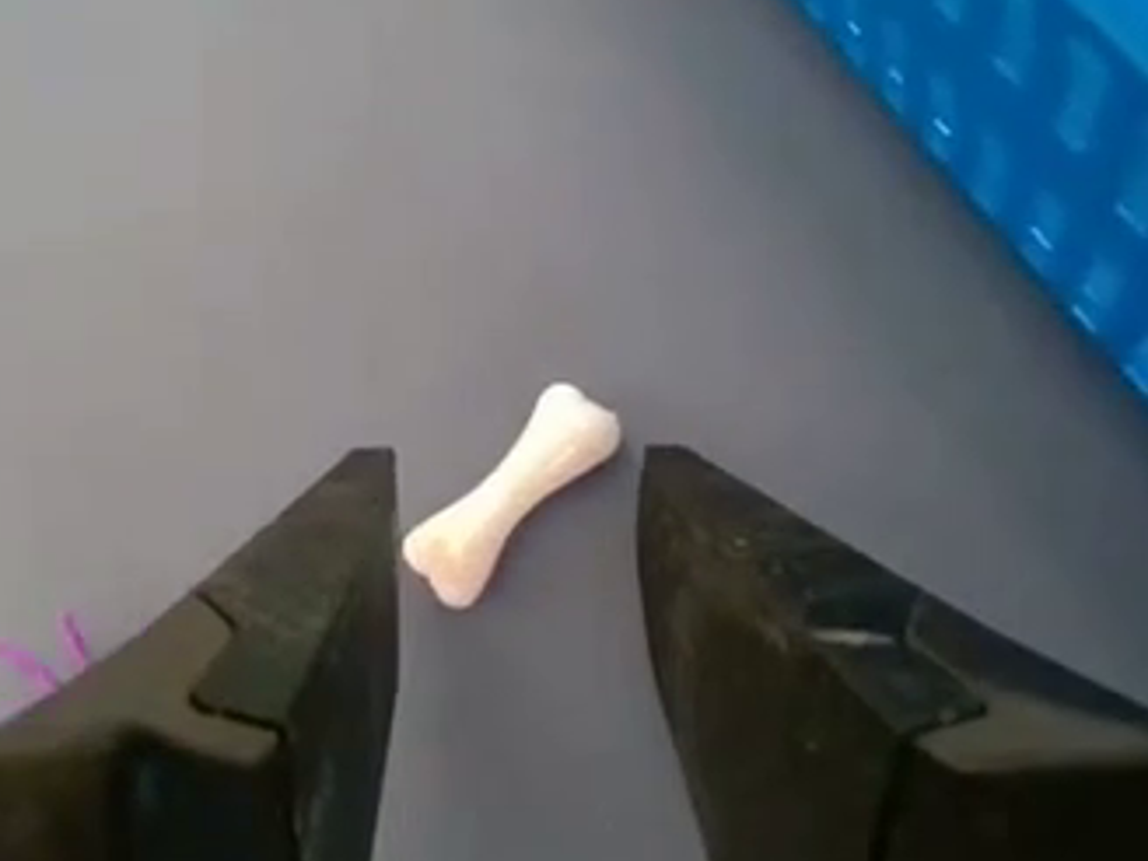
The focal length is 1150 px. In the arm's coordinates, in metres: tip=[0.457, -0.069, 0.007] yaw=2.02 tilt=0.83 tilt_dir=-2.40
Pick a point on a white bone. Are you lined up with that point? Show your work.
White bone: pixel (572, 435)
Where the gripper would land, going straight down: (554, 527)
Gap right in the picture ≈ 0.002 m
Gap up in the picture ≈ 0.009 m
Picture right, in the arm's axes = (cos(yaw), sin(yaw)) = (cos(2.02), sin(2.02)) = (-0.434, 0.901)
Picture up, in the arm's axes = (-sin(yaw), cos(yaw)) = (-0.901, -0.434)
Move = gap right × picture right + gap up × picture up = 0.002 × (-0.434, 0.901) + 0.009 × (-0.901, -0.434) = (-0.009, -0.002) m
Target = tip + move = (0.457, -0.069) + (-0.009, -0.002) = (0.448, -0.071) m
Length of the move = √((-0.009)² + (-0.002)²) = 0.009 m
Lined up (within 0.02 m)? 0.009 < 0.02, so yes
